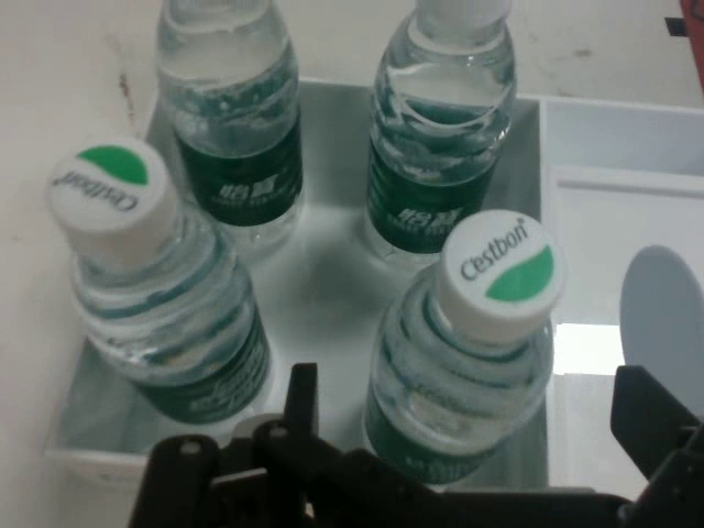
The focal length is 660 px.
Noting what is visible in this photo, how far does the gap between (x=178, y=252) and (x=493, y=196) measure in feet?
0.772

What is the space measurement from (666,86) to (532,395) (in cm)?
31.5

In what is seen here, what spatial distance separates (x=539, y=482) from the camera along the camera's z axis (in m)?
0.257

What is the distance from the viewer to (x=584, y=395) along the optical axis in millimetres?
270

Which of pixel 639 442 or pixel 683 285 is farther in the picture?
pixel 683 285

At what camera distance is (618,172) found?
0.320 metres

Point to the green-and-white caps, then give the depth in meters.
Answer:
[497, 270], 0.167 meters

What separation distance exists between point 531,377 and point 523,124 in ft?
0.593

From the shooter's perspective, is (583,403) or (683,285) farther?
(683,285)

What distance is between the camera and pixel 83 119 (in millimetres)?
429

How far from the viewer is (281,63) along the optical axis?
26.9cm

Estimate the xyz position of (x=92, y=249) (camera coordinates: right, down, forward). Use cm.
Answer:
(-6.9, -0.4, 17.8)

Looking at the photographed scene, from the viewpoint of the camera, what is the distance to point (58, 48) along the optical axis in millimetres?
457

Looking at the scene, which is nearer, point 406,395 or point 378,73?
point 406,395

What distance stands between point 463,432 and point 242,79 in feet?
0.513

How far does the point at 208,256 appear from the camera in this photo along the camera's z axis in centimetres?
21.5

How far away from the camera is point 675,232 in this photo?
305 millimetres

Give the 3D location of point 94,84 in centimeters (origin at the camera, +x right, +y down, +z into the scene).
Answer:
(-17.1, -11.8, 44.3)
